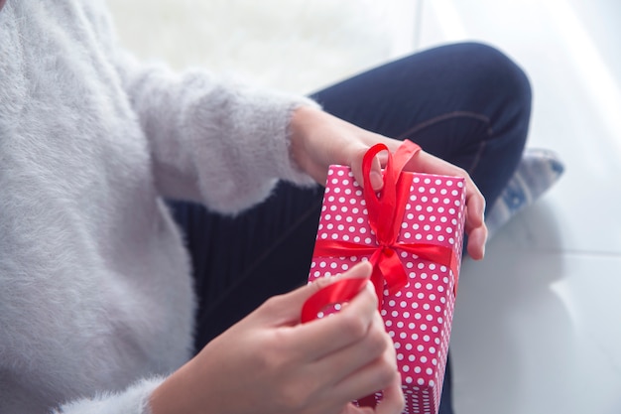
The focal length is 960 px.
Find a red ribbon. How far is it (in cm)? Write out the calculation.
Pixel: (384, 237)
Edges: (358, 402), (412, 142)
Size in the image = √((412 - 358)² + (402 - 142)²) = 266 px
Real size ≈ 20.0 cm
Distance from the camera = focal length · real size / size in the image = 960 · 20.0 / 266 = 72.2 cm
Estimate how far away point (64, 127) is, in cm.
77.8
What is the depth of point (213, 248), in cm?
97.9
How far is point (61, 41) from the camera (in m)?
0.786
